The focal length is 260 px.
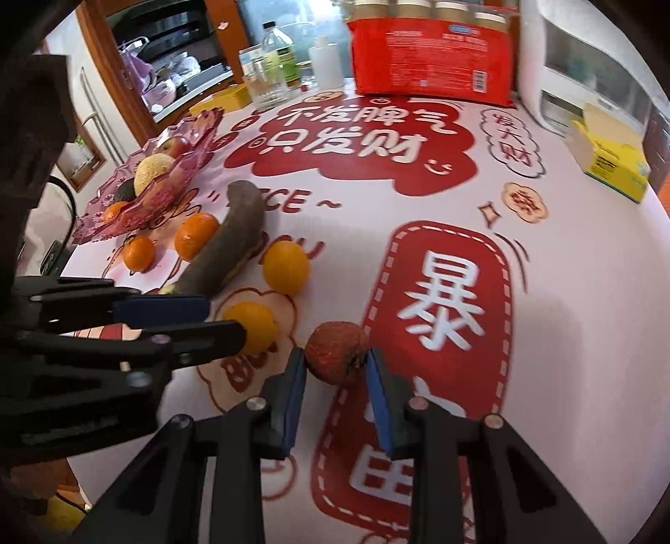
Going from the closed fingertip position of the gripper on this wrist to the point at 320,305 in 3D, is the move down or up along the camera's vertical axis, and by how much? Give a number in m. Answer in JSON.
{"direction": "up", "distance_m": 0.025}

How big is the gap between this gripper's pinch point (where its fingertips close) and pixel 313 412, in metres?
0.036

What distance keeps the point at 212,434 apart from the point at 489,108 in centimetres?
51.8

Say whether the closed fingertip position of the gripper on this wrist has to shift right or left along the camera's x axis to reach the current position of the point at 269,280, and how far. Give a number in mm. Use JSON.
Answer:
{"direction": "left", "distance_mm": 44}

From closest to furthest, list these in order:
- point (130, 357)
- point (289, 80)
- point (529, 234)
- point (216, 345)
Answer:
point (130, 357)
point (216, 345)
point (529, 234)
point (289, 80)

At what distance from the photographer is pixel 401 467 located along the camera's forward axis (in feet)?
0.353

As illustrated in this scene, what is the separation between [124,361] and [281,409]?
0.057 metres

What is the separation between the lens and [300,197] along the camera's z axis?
0.226 m

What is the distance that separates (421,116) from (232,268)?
32.1cm

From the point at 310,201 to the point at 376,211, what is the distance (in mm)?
61

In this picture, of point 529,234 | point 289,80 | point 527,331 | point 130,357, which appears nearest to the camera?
point 130,357

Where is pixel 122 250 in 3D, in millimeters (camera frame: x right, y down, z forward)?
(-293, -51, 260)

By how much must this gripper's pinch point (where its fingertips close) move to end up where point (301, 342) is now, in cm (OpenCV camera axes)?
(-2.2, -0.3, 2.5)

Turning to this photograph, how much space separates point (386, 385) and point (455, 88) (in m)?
0.461

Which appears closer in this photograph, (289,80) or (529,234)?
(529,234)

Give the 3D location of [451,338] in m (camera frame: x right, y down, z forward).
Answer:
(0.068, 0.030, 0.139)

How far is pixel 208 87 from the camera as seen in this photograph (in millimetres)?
1073

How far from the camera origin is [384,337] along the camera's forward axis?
147mm

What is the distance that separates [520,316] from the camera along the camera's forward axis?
135mm

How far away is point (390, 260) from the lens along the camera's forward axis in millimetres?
174

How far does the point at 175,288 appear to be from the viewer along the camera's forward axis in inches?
6.89

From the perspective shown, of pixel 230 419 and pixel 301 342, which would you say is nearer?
pixel 230 419

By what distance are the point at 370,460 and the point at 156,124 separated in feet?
4.920

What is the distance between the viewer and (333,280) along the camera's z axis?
173 millimetres

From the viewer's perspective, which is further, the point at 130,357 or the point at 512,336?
the point at 512,336

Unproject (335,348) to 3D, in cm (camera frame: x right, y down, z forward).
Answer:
(0.0, 2.7, 11.2)

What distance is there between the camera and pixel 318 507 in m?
0.101
